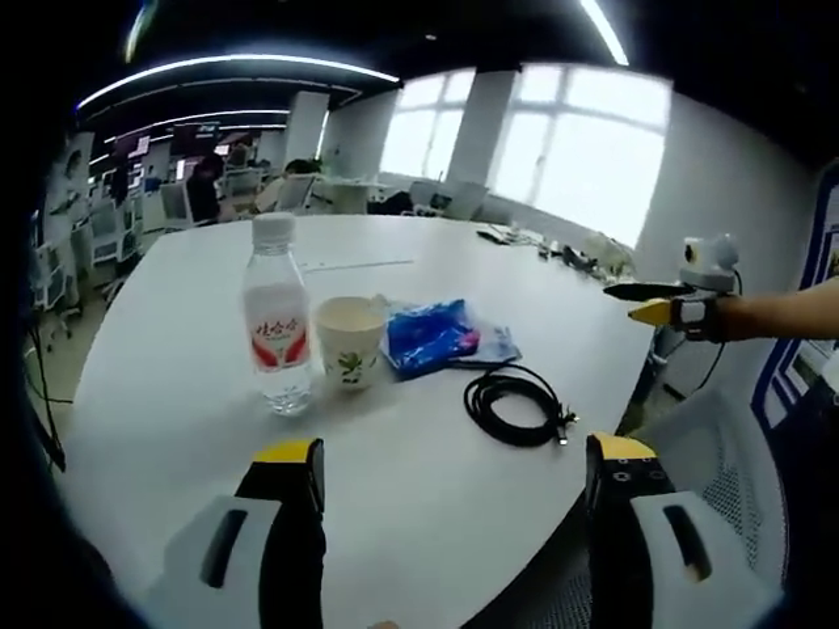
the paper cup at (348, 341) maximum length	9.8 cm
larger camera distance the blue packet at (433, 336) or the paper cup at (348, 341)	the blue packet
